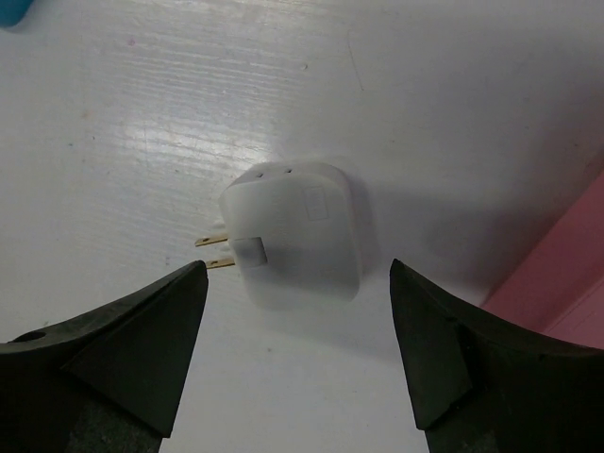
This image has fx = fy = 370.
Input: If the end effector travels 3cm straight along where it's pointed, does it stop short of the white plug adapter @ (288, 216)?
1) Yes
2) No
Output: 2
